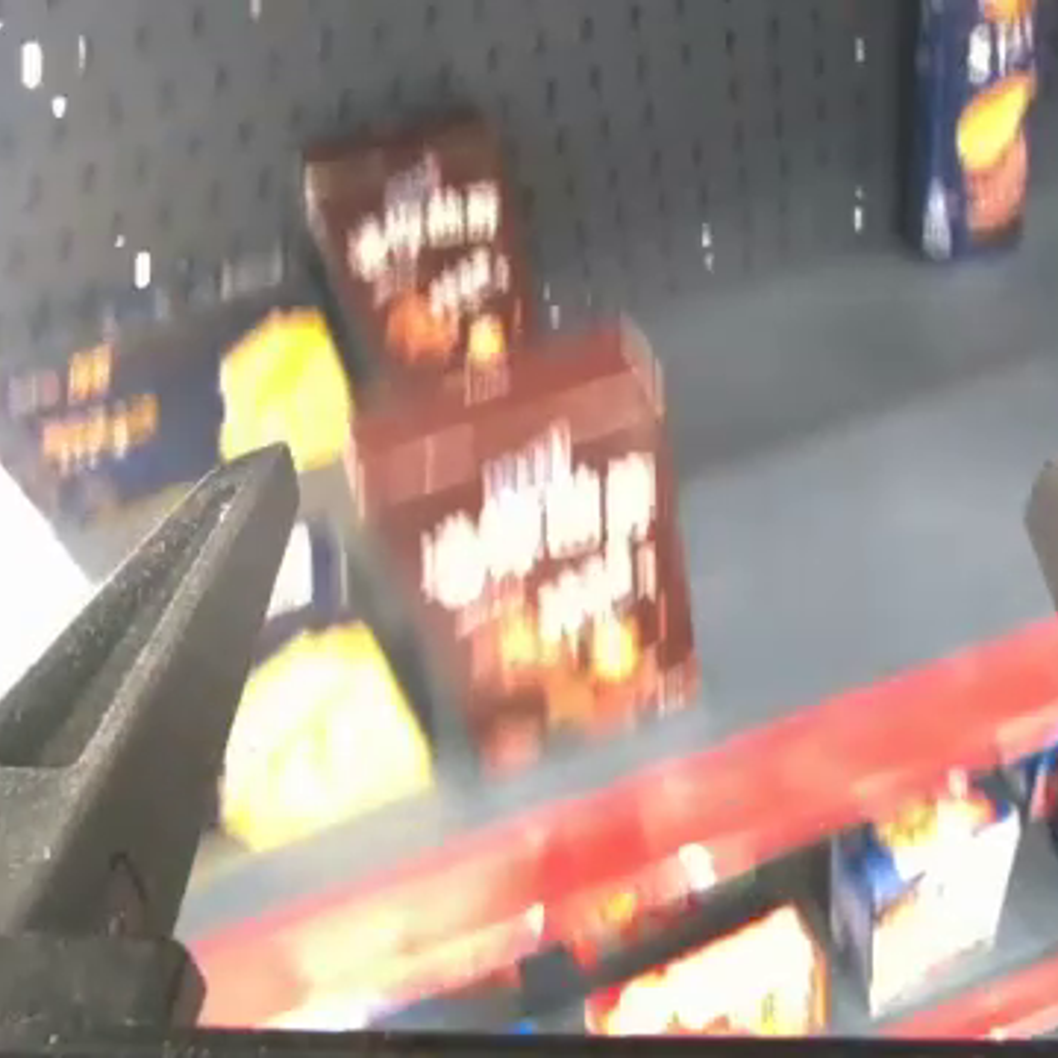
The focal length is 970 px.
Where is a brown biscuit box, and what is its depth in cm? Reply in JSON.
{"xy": [515, 474], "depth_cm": 24.7}
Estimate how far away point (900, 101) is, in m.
0.533
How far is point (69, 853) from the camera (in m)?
0.066
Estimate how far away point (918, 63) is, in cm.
49.6
